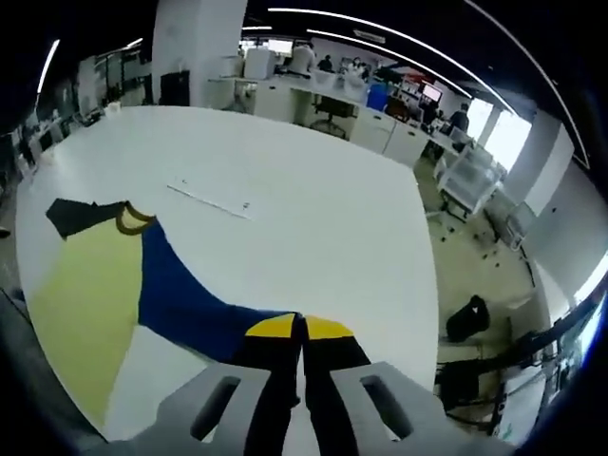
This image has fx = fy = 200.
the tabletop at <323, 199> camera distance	0.496 m.
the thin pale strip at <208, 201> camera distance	0.419 m.
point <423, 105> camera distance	2.900 m.
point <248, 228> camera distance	0.394 m.
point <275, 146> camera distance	0.643 m.
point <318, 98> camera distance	2.559 m.
